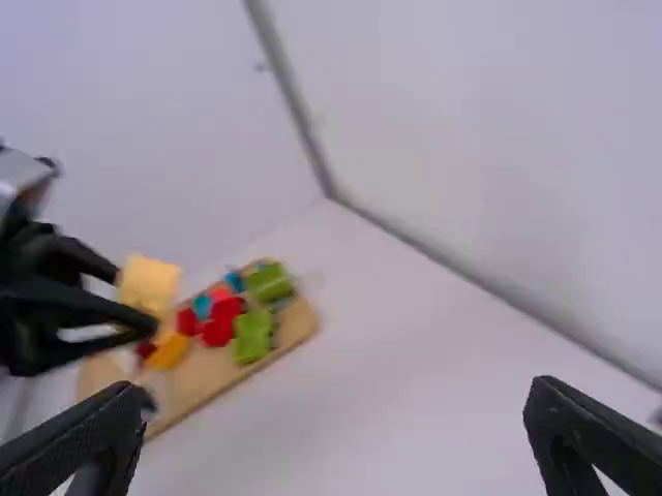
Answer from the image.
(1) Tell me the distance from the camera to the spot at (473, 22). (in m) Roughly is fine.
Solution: 0.36 metres
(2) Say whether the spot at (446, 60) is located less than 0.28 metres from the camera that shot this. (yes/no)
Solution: No
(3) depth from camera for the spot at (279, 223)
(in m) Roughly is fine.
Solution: 0.92 metres
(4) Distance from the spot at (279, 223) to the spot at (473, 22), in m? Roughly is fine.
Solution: 0.63 metres
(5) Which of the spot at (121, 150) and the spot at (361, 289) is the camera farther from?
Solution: The spot at (121, 150)
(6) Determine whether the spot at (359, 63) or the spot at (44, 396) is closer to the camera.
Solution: The spot at (359, 63)
